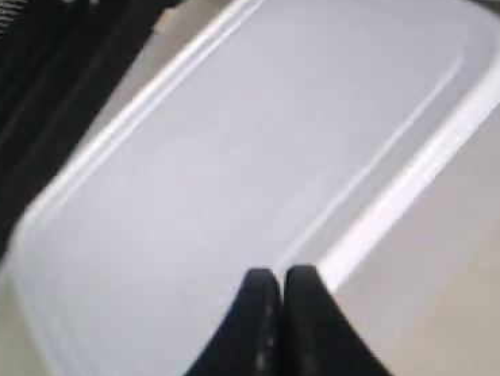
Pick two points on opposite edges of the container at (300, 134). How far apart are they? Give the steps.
Real span ~ 14.5 cm
Opposite edges: (155, 80), (400, 329)
Span in pixels = sqrt((400 - 155)**2 + (329 - 80)**2) = 349 px
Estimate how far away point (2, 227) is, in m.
0.353
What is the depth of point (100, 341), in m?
0.217
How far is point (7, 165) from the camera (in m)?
0.347
